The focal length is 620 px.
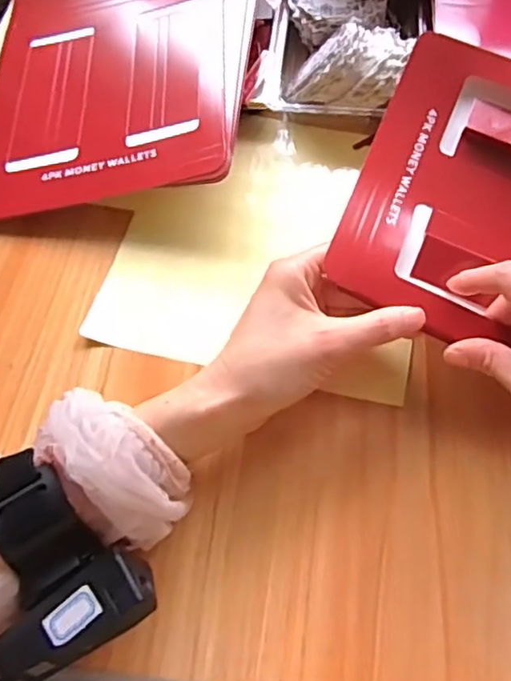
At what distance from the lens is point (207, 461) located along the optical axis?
0.389 metres

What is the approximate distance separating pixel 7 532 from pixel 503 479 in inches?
10.49

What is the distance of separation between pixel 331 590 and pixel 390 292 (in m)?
0.168

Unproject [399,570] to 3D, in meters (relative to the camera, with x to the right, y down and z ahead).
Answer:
(0.081, 0.125, 0.356)

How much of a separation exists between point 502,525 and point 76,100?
1.425ft

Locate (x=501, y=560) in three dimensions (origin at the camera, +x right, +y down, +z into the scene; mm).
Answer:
(138, 121, 352)

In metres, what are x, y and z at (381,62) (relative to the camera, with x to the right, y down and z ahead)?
(0.093, -0.206, 0.426)

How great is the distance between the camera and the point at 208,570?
0.368 meters

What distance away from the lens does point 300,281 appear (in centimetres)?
35.4

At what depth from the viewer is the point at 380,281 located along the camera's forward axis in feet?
1.179

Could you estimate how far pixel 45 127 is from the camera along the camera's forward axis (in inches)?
19.05

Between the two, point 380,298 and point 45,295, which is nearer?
point 380,298

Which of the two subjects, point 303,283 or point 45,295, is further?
point 45,295

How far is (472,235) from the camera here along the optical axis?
0.374 m

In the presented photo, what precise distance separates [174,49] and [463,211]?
0.270 metres

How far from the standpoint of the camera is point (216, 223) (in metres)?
0.455

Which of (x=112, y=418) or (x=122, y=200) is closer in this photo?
(x=112, y=418)

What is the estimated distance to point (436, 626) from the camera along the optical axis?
1.129 ft

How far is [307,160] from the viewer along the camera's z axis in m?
0.468

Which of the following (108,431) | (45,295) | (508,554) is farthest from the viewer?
(45,295)

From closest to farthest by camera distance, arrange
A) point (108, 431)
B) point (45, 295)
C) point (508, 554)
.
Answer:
point (108, 431)
point (508, 554)
point (45, 295)

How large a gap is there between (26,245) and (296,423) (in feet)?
0.778

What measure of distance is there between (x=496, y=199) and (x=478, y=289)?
77 mm
